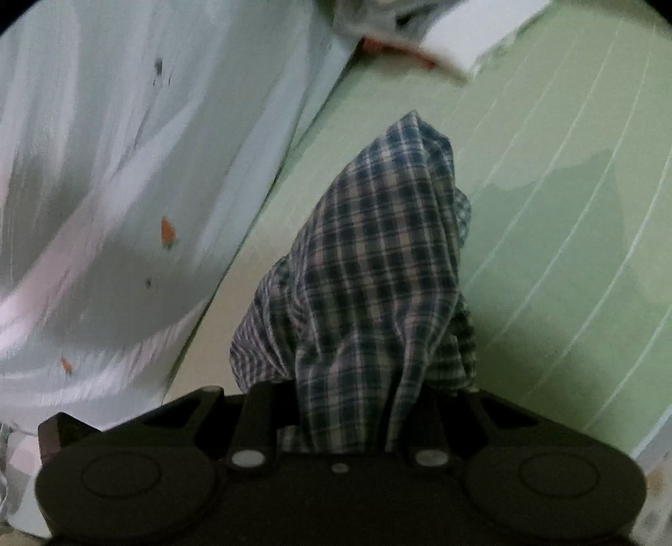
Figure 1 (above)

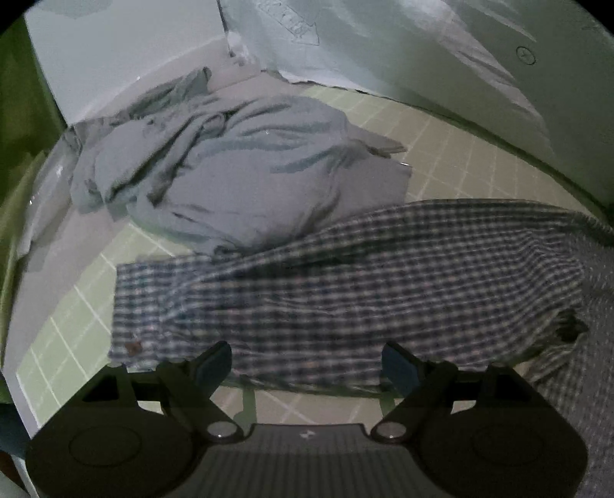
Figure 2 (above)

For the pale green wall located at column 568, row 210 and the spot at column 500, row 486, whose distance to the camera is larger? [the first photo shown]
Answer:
the pale green wall located at column 568, row 210
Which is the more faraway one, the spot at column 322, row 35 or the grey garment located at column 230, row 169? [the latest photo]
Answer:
the spot at column 322, row 35
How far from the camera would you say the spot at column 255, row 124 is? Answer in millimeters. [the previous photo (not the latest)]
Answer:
approx. 472mm
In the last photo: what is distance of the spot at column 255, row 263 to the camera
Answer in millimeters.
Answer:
approx. 222mm
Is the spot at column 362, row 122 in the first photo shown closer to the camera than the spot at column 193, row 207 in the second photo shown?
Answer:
no
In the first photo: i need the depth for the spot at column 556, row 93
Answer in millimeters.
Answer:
approx. 193mm
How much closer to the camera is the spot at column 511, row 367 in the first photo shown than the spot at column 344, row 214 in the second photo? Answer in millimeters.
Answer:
76mm
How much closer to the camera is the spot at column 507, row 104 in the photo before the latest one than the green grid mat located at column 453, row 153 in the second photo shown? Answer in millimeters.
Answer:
83mm
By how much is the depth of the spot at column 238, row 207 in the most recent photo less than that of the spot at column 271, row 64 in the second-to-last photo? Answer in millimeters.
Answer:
161mm
